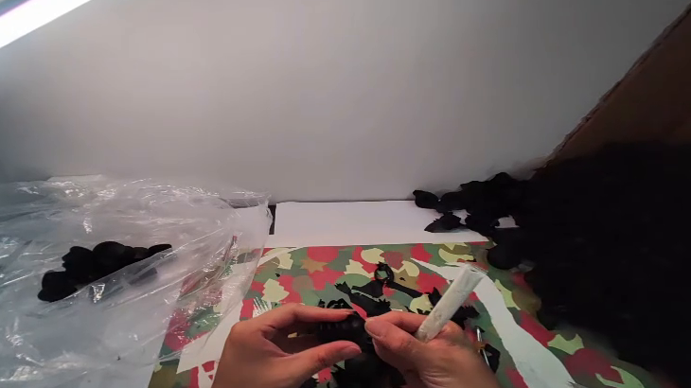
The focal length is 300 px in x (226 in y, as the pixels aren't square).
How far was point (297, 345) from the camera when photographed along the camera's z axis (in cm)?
24.2

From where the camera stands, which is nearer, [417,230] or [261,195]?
[261,195]

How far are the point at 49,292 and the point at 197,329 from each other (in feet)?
0.696

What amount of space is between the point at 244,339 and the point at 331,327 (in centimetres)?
6.8

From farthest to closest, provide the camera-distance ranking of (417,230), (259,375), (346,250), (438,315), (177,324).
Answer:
(417,230)
(346,250)
(177,324)
(438,315)
(259,375)

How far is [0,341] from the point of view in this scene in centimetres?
21.6

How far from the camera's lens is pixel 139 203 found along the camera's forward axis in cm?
39.0

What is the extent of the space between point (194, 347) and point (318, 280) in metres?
0.183

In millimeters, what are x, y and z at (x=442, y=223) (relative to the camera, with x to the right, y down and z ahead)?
(154, 67, 518)

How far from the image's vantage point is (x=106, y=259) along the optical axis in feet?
1.108

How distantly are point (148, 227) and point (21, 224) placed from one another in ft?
0.559

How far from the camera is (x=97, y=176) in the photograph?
1.387 feet

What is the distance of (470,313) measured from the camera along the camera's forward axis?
38.1 cm

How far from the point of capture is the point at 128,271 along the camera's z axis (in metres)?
0.321

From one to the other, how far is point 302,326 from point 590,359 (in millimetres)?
327

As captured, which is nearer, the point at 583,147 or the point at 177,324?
the point at 177,324

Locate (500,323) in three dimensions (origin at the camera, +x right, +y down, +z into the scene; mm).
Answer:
(181, 207, 377)

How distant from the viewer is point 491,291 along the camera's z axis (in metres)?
0.416

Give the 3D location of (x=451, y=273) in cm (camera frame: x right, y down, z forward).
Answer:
(14.3, 14.9, 43.4)

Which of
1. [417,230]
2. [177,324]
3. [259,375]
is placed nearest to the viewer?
[259,375]

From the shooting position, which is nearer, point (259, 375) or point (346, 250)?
point (259, 375)

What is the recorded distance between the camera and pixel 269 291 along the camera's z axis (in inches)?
14.74

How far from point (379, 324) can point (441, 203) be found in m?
0.385
